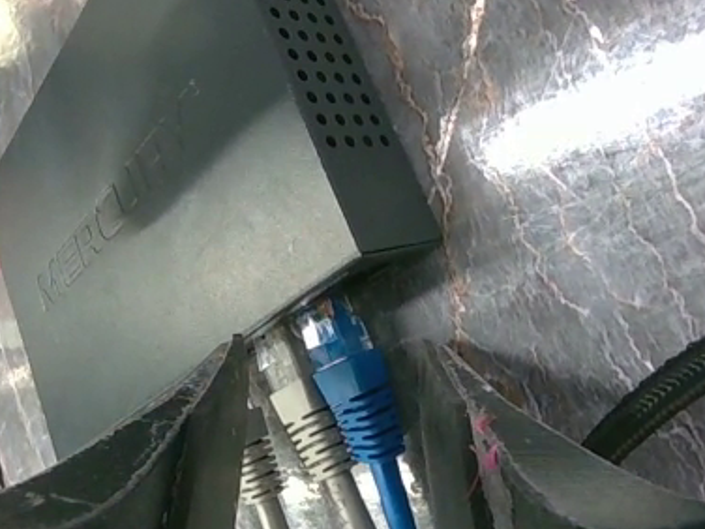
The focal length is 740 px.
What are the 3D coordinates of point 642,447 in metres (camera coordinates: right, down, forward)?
(0.049, 0.031, 0.125)

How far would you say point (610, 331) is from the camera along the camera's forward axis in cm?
12.7

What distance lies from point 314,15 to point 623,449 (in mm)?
103

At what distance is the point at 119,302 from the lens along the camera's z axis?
0.196 m

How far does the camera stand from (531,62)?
0.131 m

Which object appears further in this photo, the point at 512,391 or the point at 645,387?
the point at 512,391

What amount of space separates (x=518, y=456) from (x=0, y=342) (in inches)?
11.87

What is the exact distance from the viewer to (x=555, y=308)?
0.438 ft

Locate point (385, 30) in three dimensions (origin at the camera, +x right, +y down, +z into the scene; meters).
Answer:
(0.007, -0.049, 0.153)

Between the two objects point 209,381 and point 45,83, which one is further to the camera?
point 45,83

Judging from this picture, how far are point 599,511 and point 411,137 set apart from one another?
96 mm

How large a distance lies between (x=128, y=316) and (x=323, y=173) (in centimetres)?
8.4

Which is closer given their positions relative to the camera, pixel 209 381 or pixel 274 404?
pixel 209 381

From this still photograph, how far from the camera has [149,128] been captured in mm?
174

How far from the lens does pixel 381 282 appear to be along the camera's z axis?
0.162 metres

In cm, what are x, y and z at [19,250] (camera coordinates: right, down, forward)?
(-10.9, -0.5, 23.8)

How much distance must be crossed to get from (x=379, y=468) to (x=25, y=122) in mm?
153

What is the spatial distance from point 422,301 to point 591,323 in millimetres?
37

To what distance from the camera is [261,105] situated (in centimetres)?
14.4

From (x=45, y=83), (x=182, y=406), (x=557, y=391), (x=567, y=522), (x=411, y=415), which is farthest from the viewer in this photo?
(x=45, y=83)

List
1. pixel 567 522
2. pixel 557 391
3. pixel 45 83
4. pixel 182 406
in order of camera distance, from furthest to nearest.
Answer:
pixel 45 83 → pixel 557 391 → pixel 182 406 → pixel 567 522

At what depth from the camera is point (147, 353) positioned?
0.188 metres

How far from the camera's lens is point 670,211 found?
11.7 centimetres
